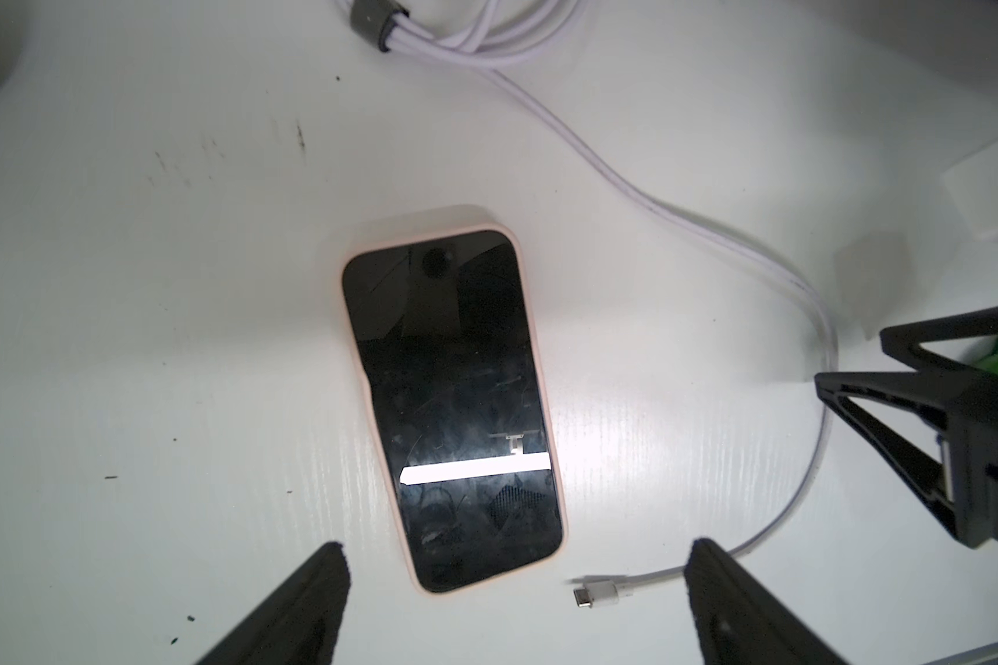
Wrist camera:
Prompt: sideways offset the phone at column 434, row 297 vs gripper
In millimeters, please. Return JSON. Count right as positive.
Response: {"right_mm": -34}

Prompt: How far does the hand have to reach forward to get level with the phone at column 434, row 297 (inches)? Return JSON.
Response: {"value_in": 3.4}

